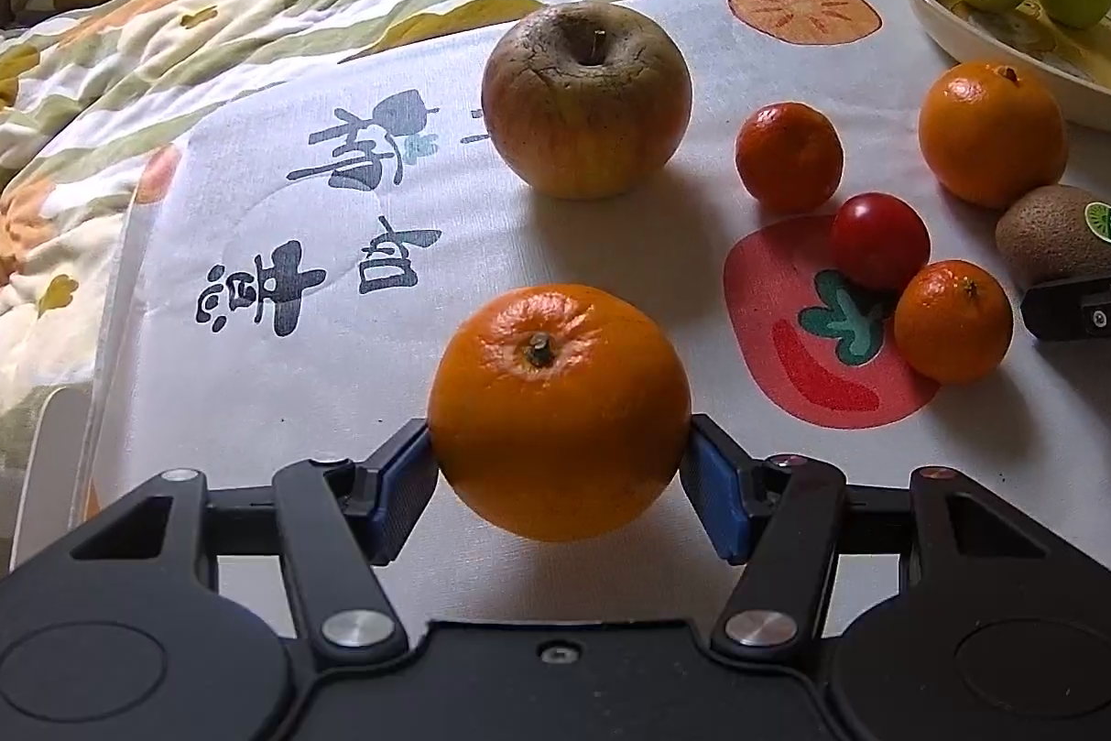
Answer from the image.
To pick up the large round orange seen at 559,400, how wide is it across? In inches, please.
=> roughly 2.0 in
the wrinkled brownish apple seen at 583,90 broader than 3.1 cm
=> Yes
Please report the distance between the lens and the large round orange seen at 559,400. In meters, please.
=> Maybe 0.122 m.
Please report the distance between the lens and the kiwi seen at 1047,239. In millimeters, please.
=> 173 mm, roughly.
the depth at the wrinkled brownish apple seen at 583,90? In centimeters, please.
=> The camera is 20.7 cm from the wrinkled brownish apple seen at 583,90.
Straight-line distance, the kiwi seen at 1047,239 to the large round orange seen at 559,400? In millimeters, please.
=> Somewhere around 164 mm.
